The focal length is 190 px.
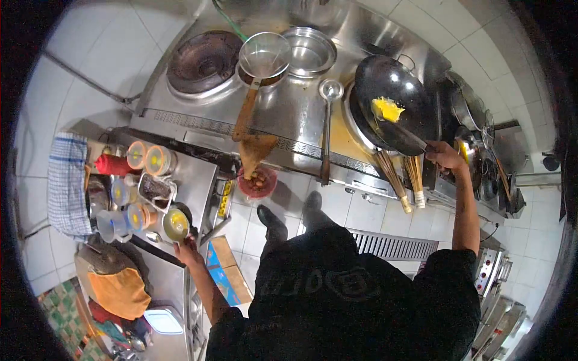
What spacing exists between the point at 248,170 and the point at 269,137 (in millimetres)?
148

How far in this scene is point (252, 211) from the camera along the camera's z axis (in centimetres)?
138.3

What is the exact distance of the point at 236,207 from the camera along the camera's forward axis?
4.480 ft

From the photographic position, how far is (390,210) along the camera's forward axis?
153.6 cm

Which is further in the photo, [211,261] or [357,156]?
[211,261]

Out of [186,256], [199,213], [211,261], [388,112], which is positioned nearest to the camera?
[186,256]

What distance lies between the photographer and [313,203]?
4.370 ft

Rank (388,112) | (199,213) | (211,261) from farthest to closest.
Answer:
(211,261), (388,112), (199,213)

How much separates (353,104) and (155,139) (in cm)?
93.8

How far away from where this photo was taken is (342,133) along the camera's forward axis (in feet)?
2.548

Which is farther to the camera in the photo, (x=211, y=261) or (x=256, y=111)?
(x=211, y=261)

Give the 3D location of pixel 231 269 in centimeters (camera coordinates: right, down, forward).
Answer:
(-51.9, 70.5, 130.5)

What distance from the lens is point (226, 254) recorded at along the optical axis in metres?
1.315

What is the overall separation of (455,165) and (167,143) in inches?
42.35

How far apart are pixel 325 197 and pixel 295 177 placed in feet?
0.957

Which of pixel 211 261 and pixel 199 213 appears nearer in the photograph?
pixel 199 213

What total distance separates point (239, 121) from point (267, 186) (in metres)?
0.699

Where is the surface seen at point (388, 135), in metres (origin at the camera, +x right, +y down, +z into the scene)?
(0.376, -0.190, 0.674)

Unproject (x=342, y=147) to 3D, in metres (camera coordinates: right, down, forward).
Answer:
(0.202, -0.150, 0.777)

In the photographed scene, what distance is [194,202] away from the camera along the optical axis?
0.581m

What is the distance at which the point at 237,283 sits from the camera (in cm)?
127.0

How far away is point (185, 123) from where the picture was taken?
66.4 centimetres

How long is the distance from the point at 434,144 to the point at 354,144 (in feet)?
1.281
